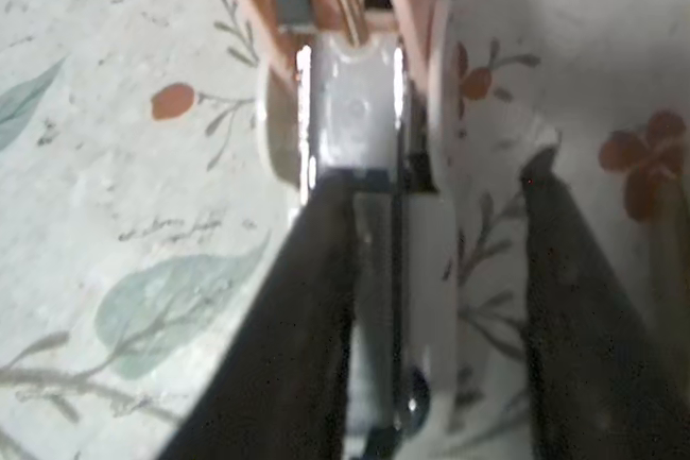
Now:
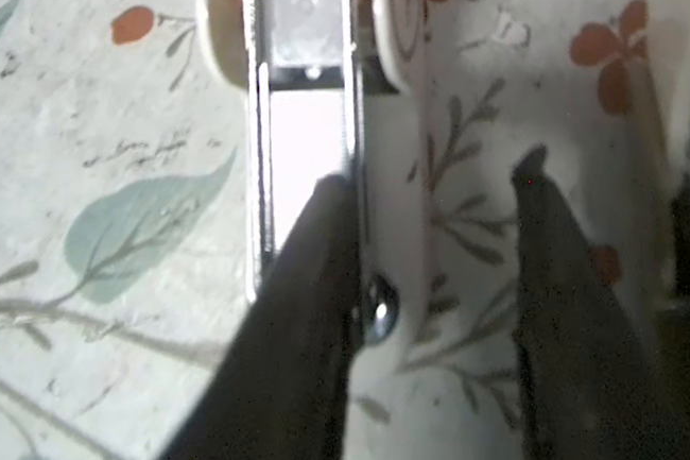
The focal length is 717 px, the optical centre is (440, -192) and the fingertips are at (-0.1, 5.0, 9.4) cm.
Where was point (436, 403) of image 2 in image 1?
out of view
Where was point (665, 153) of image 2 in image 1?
out of view
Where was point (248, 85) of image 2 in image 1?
[299, 183]
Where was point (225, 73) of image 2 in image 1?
[275, 169]
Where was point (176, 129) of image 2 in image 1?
[212, 208]
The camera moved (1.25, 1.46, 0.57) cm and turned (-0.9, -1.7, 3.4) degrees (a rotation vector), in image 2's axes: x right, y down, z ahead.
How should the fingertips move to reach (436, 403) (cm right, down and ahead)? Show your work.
Match in image 1: out of view, so can't triangulate
Depth by eye ≈ 10.6 cm
Right of the camera ≈ 0.0 cm
Down from the camera ≈ 8.3 cm
Offset = (right, down, depth) − fingertips = (0.0, 8.3, 10.6) − (-0.1, 5.0, 9.4) = (0.1, 3.3, 1.2) cm
Between the fingers? no
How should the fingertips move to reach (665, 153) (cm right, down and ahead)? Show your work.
Match in image 1: out of view, so can't triangulate
Depth by eye ≈ 8.6 cm
Right of the camera ≈ 2.7 cm
Down from the camera ≈ 3.9 cm
Offset = (right, down, depth) − fingertips = (2.7, 3.9, 8.6) − (-0.1, 5.0, 9.4) = (2.8, -1.1, -0.8) cm
Between the fingers? maybe
